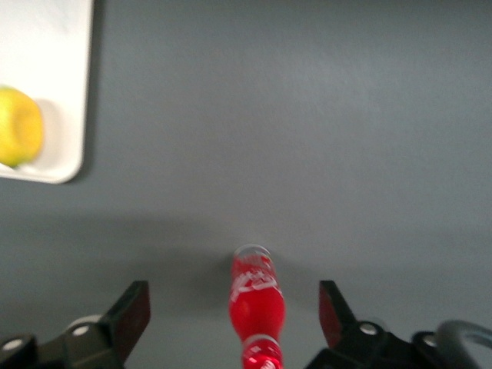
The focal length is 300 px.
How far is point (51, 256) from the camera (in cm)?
35.7
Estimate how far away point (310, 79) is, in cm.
34.7
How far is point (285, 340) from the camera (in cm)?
37.9
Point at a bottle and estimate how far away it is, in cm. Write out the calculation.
Location: (256, 304)
Edges: (228, 307), (285, 307)
Size in the image = 285 − 228 = 57 px
Real size ≈ 5.0 cm
Depth = focal length × real size ÷ size in the image = 300 × 5.0 ÷ 57 = 26.3 cm
